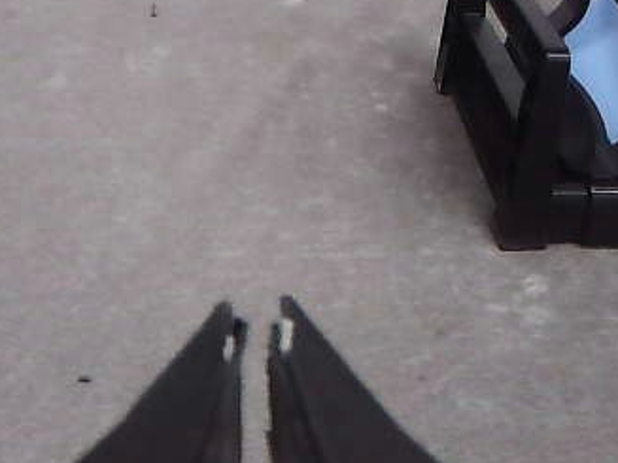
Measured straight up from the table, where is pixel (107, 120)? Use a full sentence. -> Measured up from the table, pixel (107, 120) is at 0 mm.
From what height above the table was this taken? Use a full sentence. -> The lens's height over the table is 206 mm.
